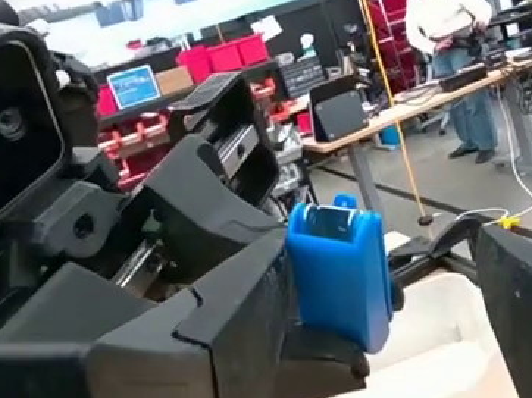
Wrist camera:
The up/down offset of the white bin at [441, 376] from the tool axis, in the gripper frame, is 314 millimetres down.
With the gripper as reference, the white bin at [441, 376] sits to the right.
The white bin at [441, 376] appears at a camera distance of 481 millimetres.
